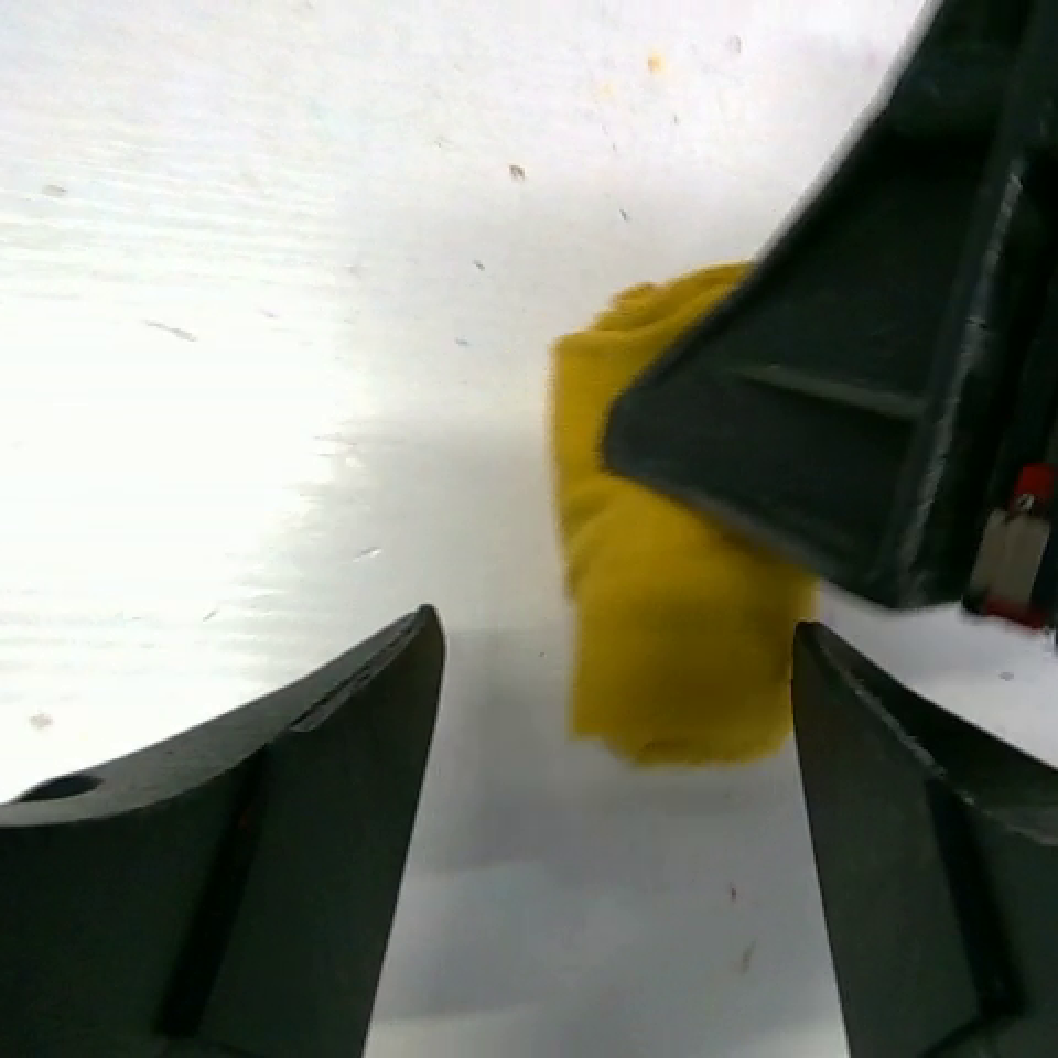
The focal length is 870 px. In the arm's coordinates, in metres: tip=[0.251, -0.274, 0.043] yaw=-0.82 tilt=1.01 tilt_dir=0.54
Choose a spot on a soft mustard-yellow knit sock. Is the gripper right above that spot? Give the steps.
Soft mustard-yellow knit sock: pixel (688, 616)
Spot straight below the gripper: (614, 637)
Gap right in the image ≈ 0.010 m
Gap up in the image ≈ 0.004 m
Image right, in the arm's axes = (cos(yaw), sin(yaw)) = (cos(-0.82), sin(-0.82)) = (0.682, -0.731)
Image up, in the arm's axes = (-sin(yaw), cos(yaw)) = (0.731, 0.682)
Move = gap right × image right + gap up × image up = 0.010 × (0.682, -0.731) + 0.004 × (0.731, 0.682) = (0.010, -0.005) m
Target = tip + move = (0.251, -0.274) + (0.010, -0.005) = (0.261, -0.279) m
Length of the move = √(0.010² + (-0.005)²) = 0.011 m
Lined up (within 0.02 m)? 0.011 < 0.02, so yes
